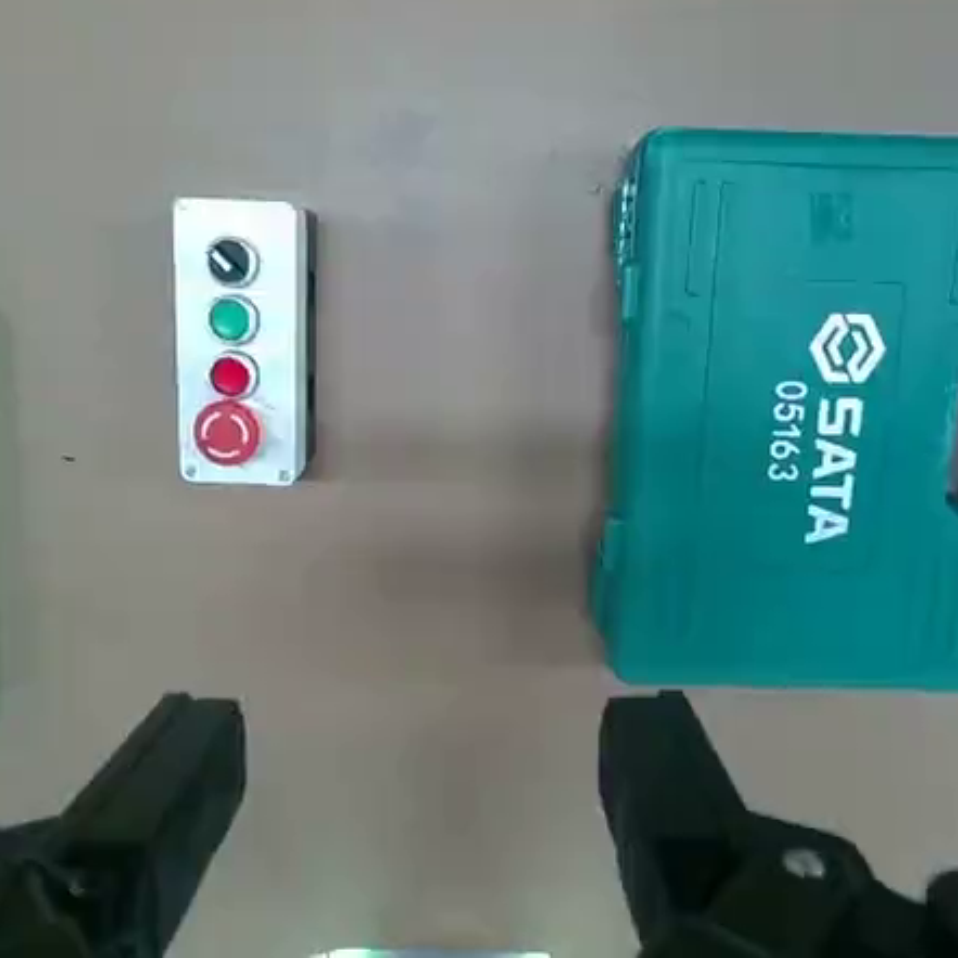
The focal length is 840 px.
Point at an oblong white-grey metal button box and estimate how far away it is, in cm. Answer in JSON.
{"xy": [196, 332], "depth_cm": 49.5}
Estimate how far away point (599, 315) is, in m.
0.559
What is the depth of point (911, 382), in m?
0.504
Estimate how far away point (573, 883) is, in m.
0.653
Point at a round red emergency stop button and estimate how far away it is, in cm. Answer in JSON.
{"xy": [230, 432], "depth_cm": 49.1}
